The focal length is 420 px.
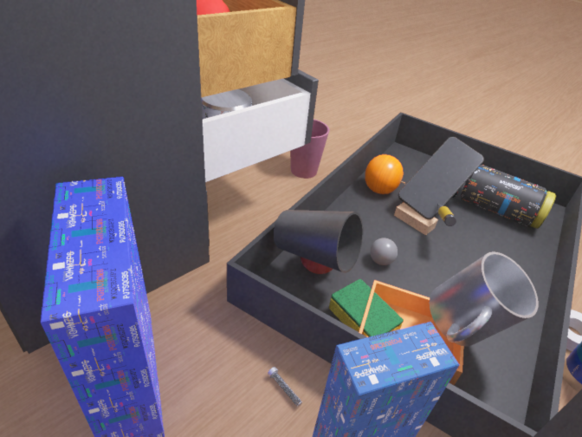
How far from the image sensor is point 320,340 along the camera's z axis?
51.0 centimetres

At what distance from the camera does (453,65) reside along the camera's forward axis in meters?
1.470

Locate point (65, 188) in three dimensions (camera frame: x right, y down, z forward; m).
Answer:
(-0.205, -0.027, 0.399)

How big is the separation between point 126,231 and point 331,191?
43.9cm

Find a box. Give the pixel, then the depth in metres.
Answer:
(415, 218), 0.729 metres

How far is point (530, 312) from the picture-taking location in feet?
1.525

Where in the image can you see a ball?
(384,251)

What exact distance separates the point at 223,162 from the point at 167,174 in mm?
96

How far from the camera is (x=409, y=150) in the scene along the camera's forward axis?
3.137 ft

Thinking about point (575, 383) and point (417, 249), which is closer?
point (575, 383)

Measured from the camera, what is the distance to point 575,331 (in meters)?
0.592

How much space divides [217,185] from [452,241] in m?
0.435

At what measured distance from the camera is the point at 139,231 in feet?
1.703

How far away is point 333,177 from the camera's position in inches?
28.55

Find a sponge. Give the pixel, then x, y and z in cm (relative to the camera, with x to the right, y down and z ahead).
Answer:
(355, 309), at (8.5, 11.9, 54.9)

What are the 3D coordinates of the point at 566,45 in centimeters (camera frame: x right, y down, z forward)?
(127.0, -79.7, 186.4)

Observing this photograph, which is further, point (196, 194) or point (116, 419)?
point (196, 194)

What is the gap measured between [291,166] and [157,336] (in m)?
0.426

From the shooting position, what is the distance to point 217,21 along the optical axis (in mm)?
460

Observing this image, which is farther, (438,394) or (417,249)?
(417,249)
